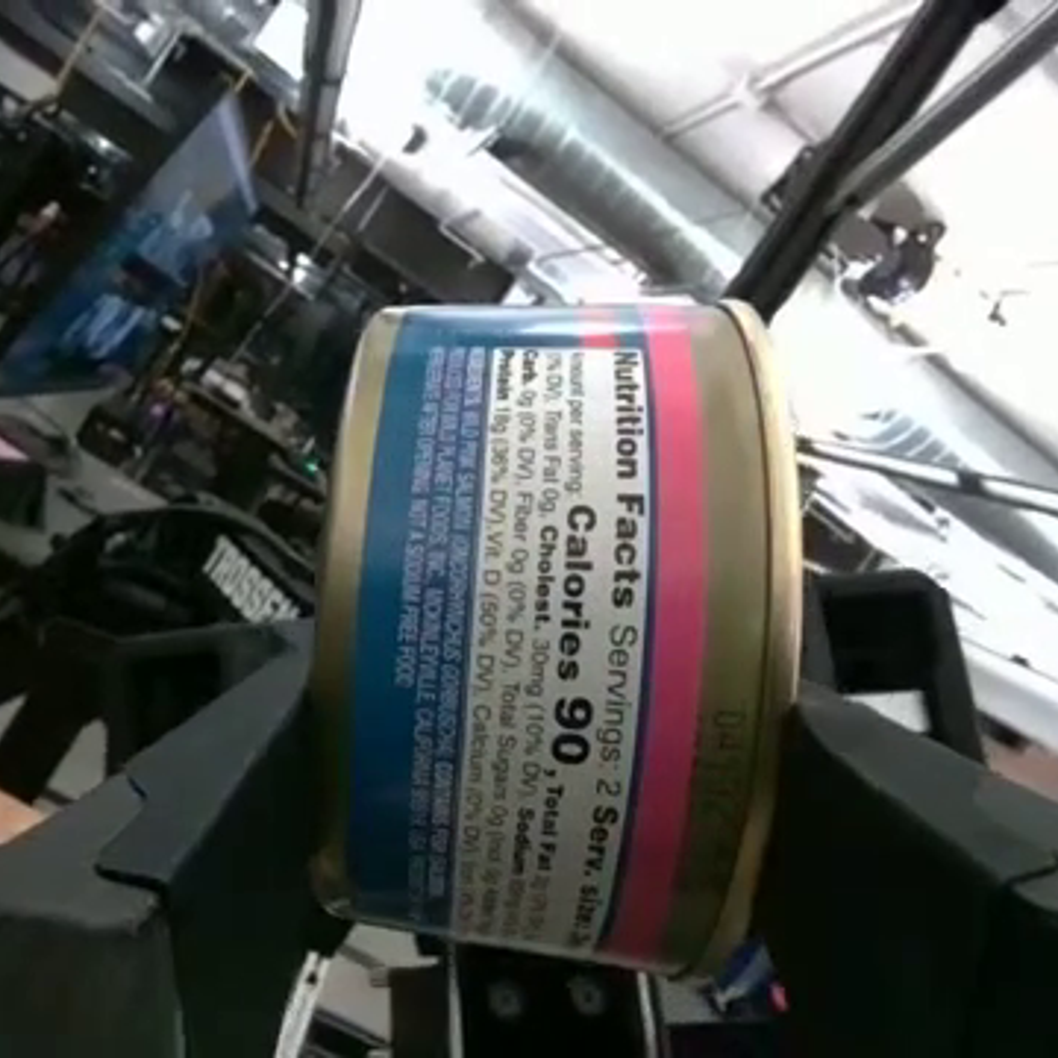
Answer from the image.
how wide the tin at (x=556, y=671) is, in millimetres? ~46 millimetres
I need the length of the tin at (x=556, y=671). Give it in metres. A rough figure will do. ~0.07 metres
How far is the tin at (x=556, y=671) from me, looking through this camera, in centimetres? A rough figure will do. ~9 centimetres
